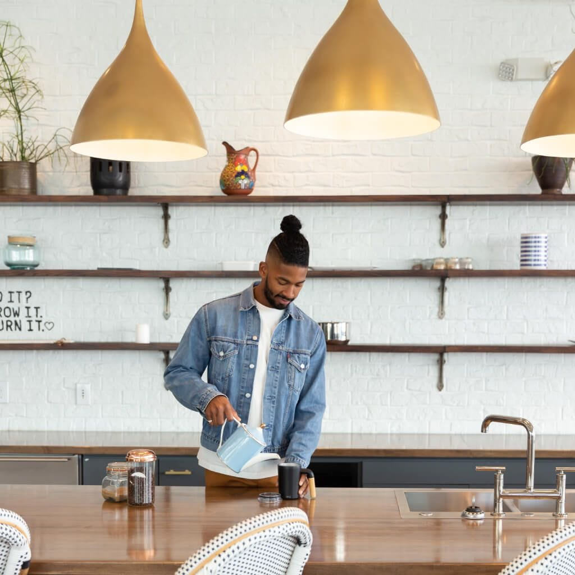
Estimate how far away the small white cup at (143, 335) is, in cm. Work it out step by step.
Edge pixels: (142, 323), (142, 343)
Real span ≈ 10.4 cm
Apparent span = 343 - 323 = 20 px
Focal length ≈ 750 px
Depth = focal length × real span / apparent span = 750 × 10.4 / 20 = 390.0 cm
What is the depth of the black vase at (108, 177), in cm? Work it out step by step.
Edge pixels: (90, 176), (130, 176)
Real span ≈ 21.4 cm
Apparent span = 130 - 90 = 40 px
Depth = focal length × real span / apparent span = 750 × 21.4 / 40 = 401.2 cm
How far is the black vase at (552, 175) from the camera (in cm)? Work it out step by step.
Edge pixels: (531, 163), (573, 163)
Real span ≈ 21.5 cm
Apparent span = 573 - 531 = 42 px
Depth = focal length × real span / apparent span = 750 × 21.5 / 42 = 383.9 cm
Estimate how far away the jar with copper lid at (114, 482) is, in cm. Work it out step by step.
Edge pixels: (115, 462), (115, 502)
Real span ≈ 11.7 cm
Apparent span = 502 - 462 = 40 px
Depth = focal length × real span / apparent span = 750 × 11.7 / 40 = 219.4 cm
